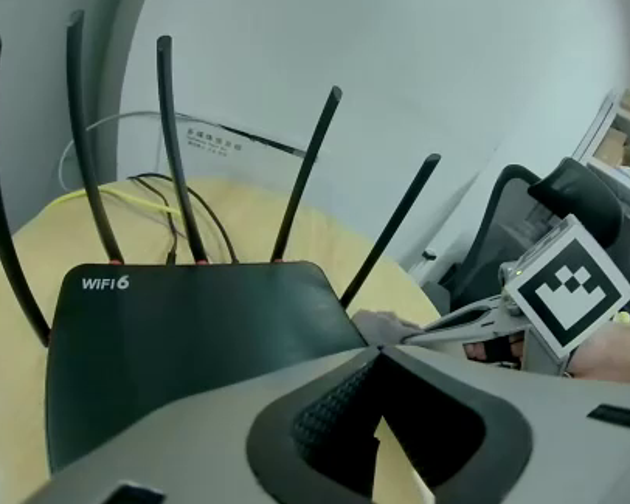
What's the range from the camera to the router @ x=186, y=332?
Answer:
17.8 cm
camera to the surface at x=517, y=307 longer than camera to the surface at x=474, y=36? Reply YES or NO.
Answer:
NO
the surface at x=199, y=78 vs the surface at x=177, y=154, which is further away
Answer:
the surface at x=199, y=78
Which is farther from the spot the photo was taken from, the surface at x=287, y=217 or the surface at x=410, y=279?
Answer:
the surface at x=410, y=279
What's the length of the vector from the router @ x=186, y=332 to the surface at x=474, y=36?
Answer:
72.6 cm
